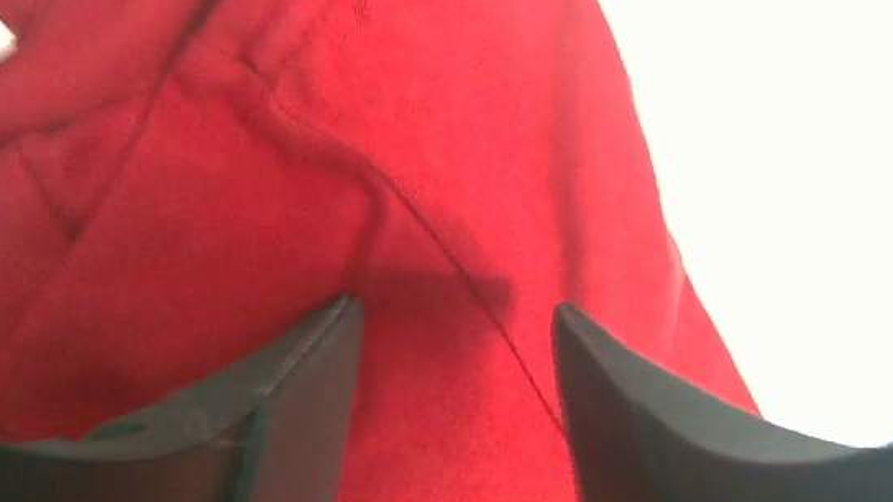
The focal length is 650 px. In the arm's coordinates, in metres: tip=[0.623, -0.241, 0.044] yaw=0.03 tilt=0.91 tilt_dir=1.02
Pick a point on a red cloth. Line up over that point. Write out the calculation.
Red cloth: pixel (314, 74)
Going straight down, the gripper lands at: (411, 299)
Gap right in the picture ≈ -0.026 m
Gap up in the picture ≈ 0.054 m
Picture right, in the arm's axes = (cos(yaw), sin(yaw)) = (cos(0.03), sin(0.03)) = (1.000, 0.030)
Picture up, in the arm's axes = (-sin(yaw), cos(yaw)) = (-0.030, 1.000)
Move = gap right * picture right + gap up * picture up = -0.026 * (1.000, 0.030) + 0.054 * (-0.030, 1.000) = (-0.028, 0.053) m
Target = tip + move = (0.623, -0.241) + (-0.028, 0.053) = (0.595, -0.188) m
Length of the move = sqrt((-0.028)^2 + 0.053^2) = 0.060 m
Lined up already (within 0.02 m)? 0.060 >= 0.02, so no
